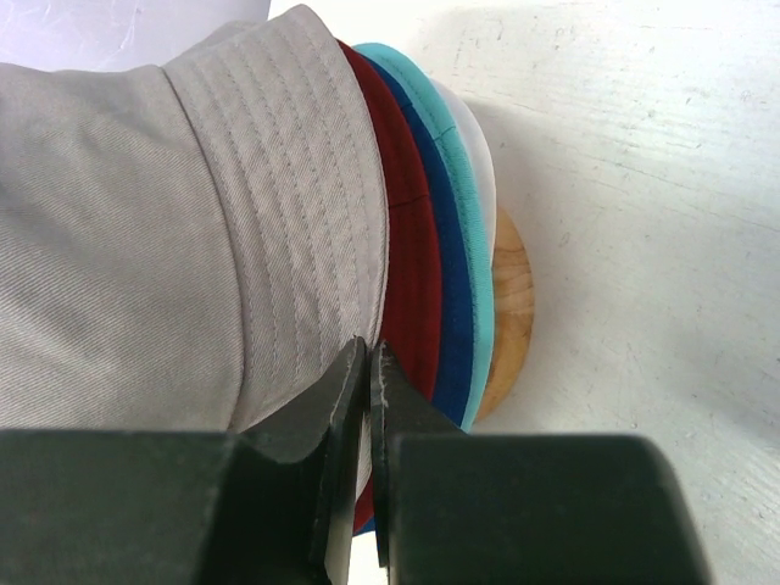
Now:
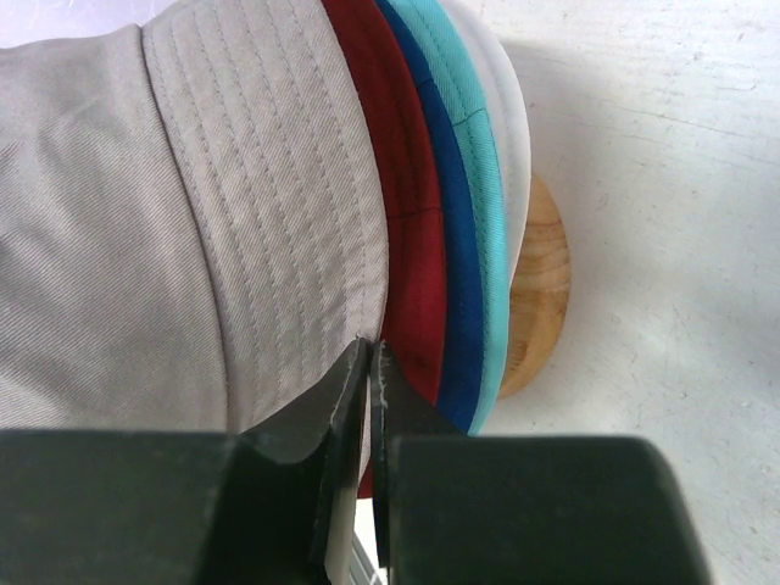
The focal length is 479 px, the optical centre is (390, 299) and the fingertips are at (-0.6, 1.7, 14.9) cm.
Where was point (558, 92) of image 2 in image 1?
[527, 133]
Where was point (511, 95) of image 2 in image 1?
[474, 125]
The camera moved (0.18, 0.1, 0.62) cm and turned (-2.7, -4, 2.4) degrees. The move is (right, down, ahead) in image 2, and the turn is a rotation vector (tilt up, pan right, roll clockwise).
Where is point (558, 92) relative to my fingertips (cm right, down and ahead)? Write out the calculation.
Same point in image 1: (527, 133)
Lens distortion: small
With the camera's turn undone = (527, 133) rotated by (2.7, 4, -2.4) degrees = (559, 97)
Disparity in y = 97 - 92 = 5 px, too small to triangulate
Depth by eye: about 23.6 cm
Right of the camera: about 8.4 cm
Down from the camera: about -10.4 cm
From the fingertips = (right, down, depth) - fingertips = (8.4, -10.4, 23.6) - (-0.6, 1.7, 14.9) = (9.0, -12.1, 8.7) cm
If I closed now, would that point be between the fingertips? no
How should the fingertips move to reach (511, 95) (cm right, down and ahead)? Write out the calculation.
Same point in image 1: (474, 125)
Lens distortion: too large to triangulate
Depth by eye: about 15.4 cm
Right of the camera = (x - centre x) * depth / focal length = (511 - 390) * 15.4 / 479 = 3.9 cm
Down from the camera = (y - centre y) * depth / focal length = (95 - 299) * 15.4 / 479 = -6.6 cm
From the fingertips = (right, down, depth) - fingertips = (3.9, -6.6, 15.4) - (-0.6, 1.7, 14.9) = (4.5, -8.3, 0.5) cm
If I closed now, would that point be between the fingertips? no
